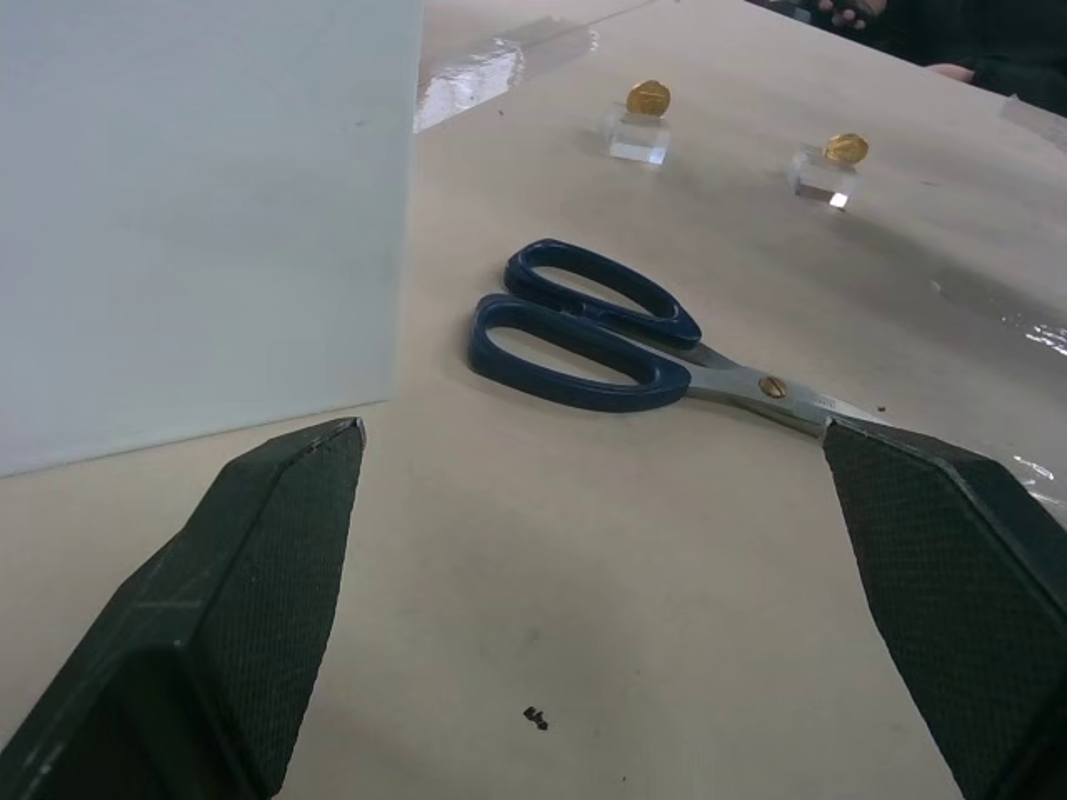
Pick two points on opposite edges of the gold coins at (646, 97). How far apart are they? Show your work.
Actual size ≈ 2.1 cm
Endpoints: (629, 94), (668, 102)
Apparent size = sqrt((668 - 629)^2 + (102 - 94)^2) = 40 px
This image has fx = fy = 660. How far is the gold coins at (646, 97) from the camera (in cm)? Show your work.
Depth = focal length * actual size / apparent size = 660 * 2.1 / 40 = 34.6 cm
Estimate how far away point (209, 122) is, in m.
0.125
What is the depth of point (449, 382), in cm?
19.9
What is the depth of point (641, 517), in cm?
17.7
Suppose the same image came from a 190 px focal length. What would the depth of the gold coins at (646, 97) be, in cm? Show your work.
Depth = focal length * actual size / apparent size = 190 * 2.1 / 40 = 10.0 cm
